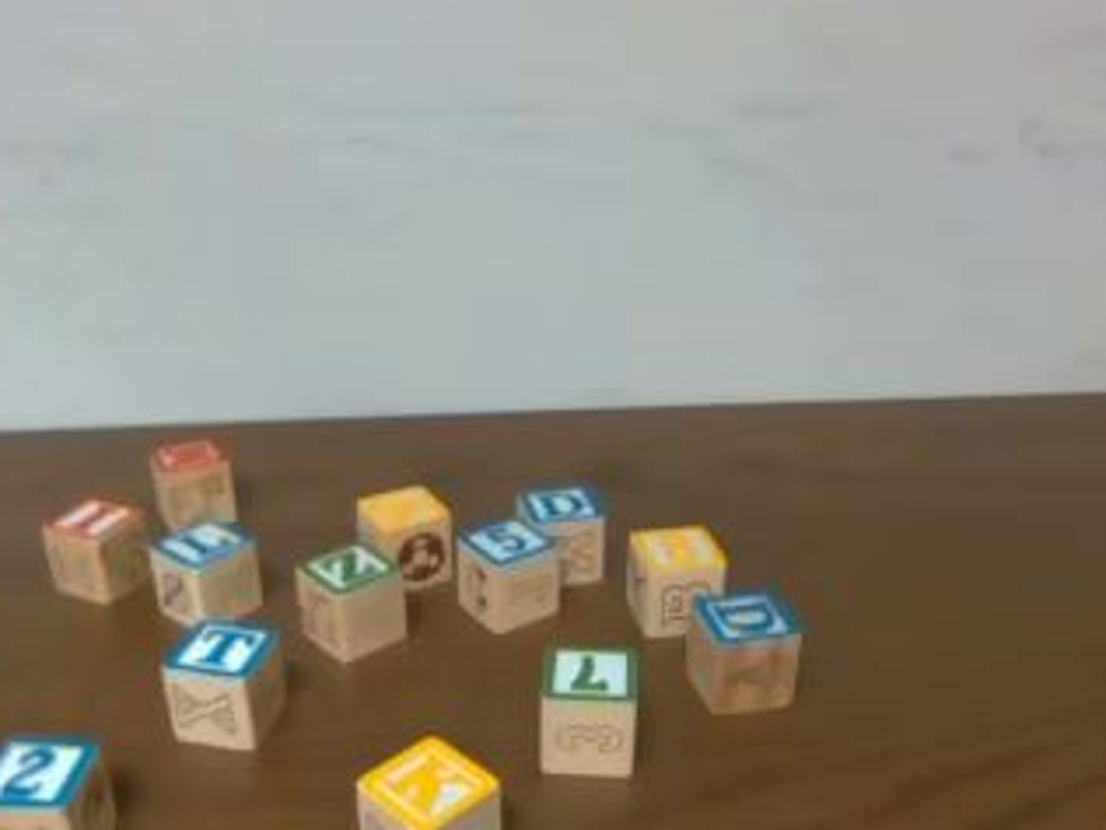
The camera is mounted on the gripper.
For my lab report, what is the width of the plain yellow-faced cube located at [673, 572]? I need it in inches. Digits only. 1.4
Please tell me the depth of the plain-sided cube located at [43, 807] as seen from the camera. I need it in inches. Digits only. 12.2
